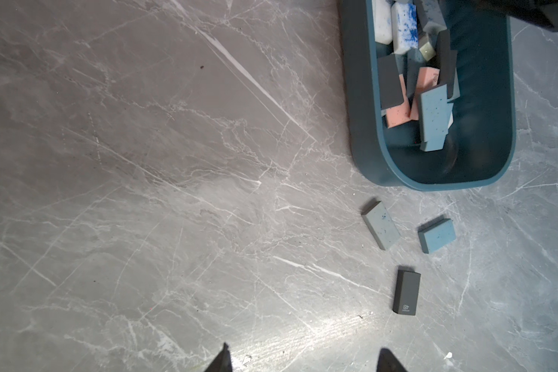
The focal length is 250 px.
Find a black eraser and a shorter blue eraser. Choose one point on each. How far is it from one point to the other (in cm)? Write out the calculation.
Black eraser: at (407, 291), depth ≈ 27.8 cm
Shorter blue eraser: at (437, 235), depth ≈ 29.1 cm
Gap in the image plane ≈ 7.0 cm
Depth gap = 29.1 - 27.8 = 1.3 cm
Straight-line distance = √(gap in the image plane² + depth gap²) = √(7.0² + 1.3²) = 7.1 cm
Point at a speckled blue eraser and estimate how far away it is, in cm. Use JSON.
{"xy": [381, 225], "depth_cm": 26.6}
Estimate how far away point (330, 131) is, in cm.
25.6
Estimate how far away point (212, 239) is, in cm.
22.1
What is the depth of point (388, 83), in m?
0.250
